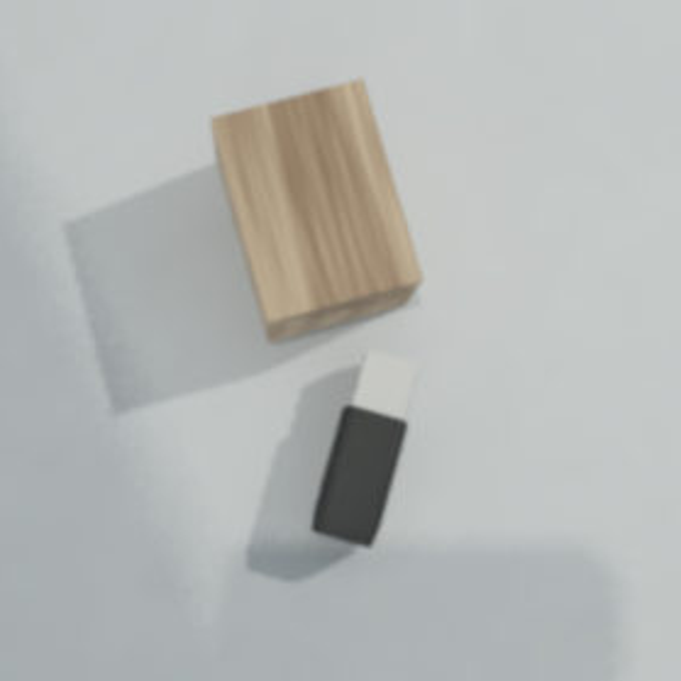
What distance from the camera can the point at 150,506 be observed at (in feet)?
0.802

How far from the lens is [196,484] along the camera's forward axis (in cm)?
24.7

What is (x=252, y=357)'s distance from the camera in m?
0.254

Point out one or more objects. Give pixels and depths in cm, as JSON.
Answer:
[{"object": "plug", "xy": [364, 452], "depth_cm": 23.8}, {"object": "block", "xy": [316, 211], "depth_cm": 23.3}]

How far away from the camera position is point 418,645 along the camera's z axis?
0.244m

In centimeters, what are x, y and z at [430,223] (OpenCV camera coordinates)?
(2.5, -3.3, 26.6)

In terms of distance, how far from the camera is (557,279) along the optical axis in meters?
0.266

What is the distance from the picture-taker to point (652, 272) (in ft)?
0.881

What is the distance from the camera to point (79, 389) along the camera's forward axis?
0.816ft

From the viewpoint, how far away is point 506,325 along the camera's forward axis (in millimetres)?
262

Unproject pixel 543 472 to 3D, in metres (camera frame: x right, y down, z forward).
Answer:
(0.056, 0.037, 0.255)

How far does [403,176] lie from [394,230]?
0.039 m
